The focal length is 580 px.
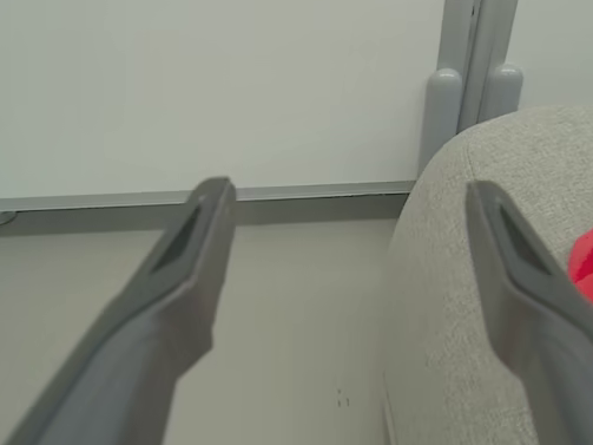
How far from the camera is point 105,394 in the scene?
74 millimetres

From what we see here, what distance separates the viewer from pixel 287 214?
80.9cm

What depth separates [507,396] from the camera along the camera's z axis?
26.0cm

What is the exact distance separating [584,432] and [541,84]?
662 millimetres

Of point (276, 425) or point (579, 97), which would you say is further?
point (579, 97)

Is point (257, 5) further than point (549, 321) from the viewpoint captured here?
Yes

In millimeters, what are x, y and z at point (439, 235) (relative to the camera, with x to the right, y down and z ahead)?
(85, 8, 346)

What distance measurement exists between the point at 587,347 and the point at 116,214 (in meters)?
0.803

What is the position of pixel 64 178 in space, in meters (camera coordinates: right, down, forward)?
(-0.278, -0.053, 0.708)

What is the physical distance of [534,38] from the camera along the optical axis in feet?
2.000

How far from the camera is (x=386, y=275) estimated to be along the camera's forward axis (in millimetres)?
451

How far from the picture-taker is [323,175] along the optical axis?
0.718m

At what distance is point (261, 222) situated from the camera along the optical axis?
0.799 metres

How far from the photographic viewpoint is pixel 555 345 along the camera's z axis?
7.5 cm

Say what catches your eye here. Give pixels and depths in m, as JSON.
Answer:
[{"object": "grey sofa seat", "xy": [454, 388], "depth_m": 0.297}]

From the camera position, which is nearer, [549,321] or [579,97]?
[549,321]

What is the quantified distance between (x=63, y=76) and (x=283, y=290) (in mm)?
345

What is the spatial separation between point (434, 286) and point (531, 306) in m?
0.261
